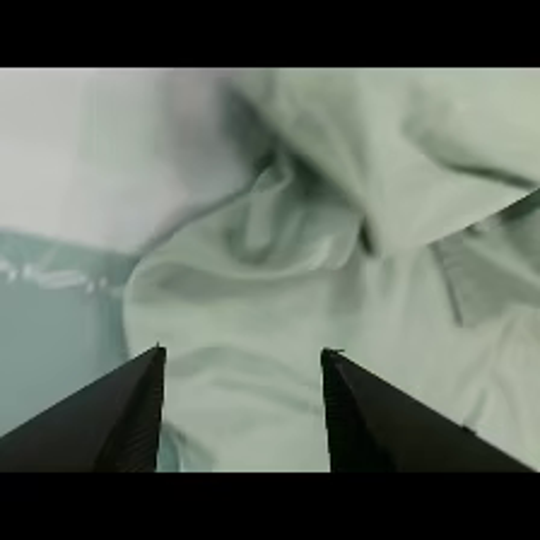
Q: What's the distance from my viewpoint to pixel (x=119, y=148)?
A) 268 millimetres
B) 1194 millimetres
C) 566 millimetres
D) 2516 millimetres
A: A)
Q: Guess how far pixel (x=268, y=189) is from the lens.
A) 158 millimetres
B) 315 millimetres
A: B)
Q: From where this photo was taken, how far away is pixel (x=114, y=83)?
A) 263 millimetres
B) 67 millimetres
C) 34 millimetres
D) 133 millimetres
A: A)
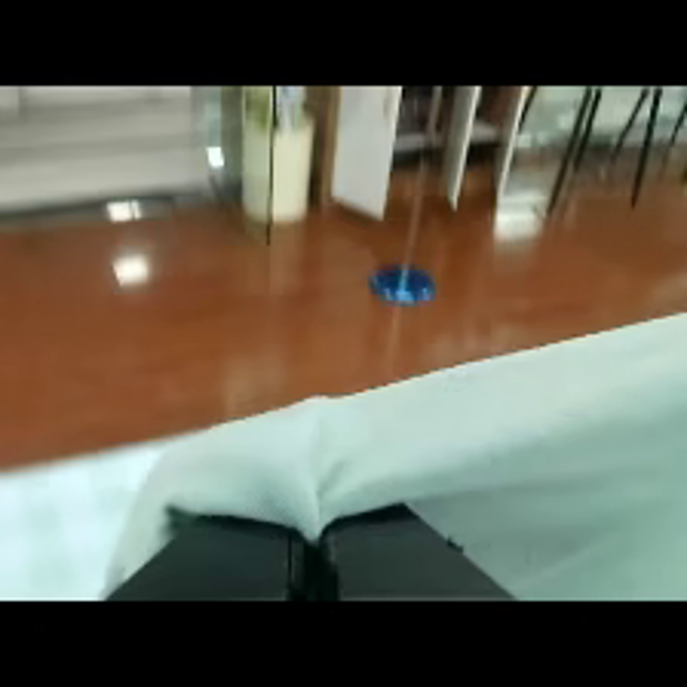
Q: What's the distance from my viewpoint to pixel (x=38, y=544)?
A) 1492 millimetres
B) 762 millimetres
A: B)
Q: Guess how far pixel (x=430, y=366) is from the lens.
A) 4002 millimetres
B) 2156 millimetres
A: B)
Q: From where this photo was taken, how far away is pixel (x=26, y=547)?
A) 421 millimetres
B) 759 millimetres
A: B)
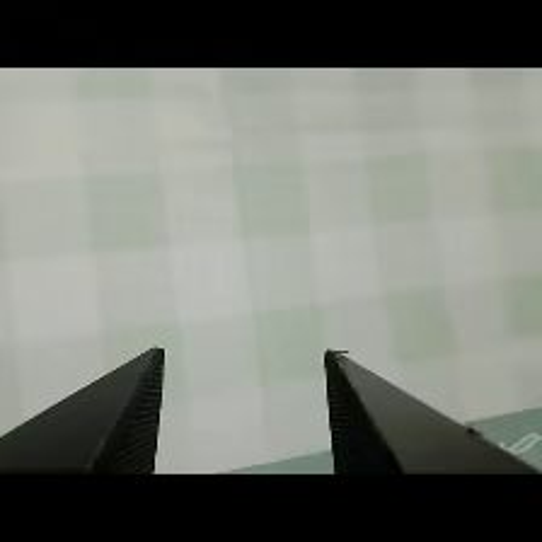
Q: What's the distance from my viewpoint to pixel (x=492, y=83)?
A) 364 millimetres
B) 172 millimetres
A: A)
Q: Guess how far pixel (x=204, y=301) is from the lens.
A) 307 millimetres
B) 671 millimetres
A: A)
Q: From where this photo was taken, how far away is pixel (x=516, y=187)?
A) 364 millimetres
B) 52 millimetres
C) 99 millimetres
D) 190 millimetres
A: A)
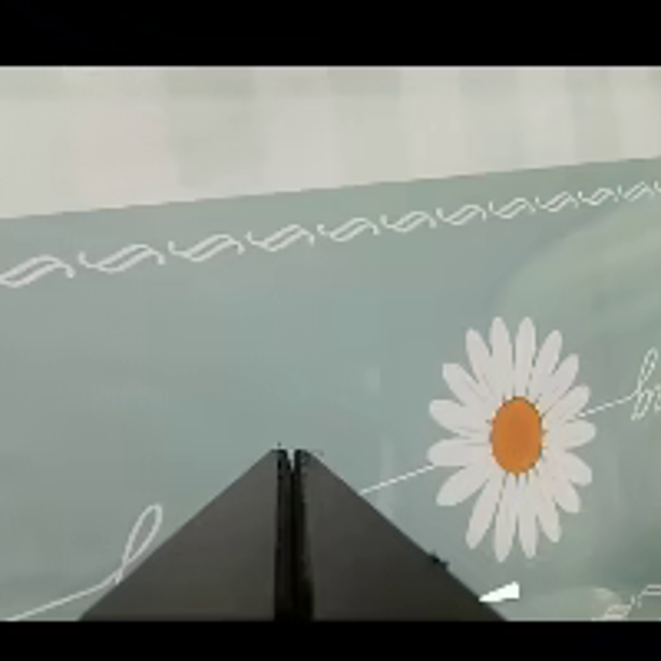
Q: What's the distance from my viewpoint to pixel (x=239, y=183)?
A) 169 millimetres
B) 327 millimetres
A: B)
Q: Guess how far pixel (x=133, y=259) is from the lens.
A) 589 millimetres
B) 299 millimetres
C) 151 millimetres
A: B)
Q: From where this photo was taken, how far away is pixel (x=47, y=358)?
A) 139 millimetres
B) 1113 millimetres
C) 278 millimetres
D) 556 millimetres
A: C)
